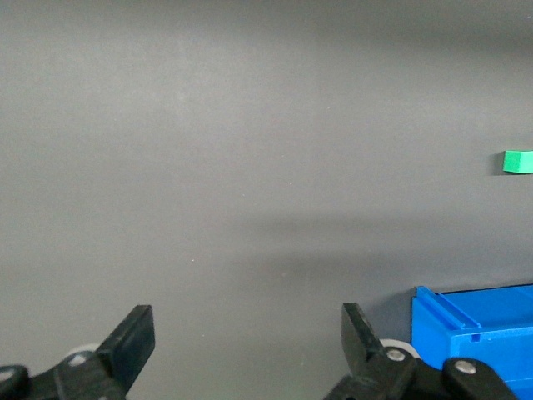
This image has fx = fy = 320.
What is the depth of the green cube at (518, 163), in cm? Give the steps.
Actual size ≈ 3.7 cm
Edge pixels: (518, 150), (518, 172)
Apparent size = 172 - 150 = 22 px
Depth = focal length * actual size / apparent size = 320 * 3.7 / 22 = 53.8 cm
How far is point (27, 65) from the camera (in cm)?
48.0
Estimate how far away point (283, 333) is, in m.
0.595
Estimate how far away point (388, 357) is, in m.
0.105
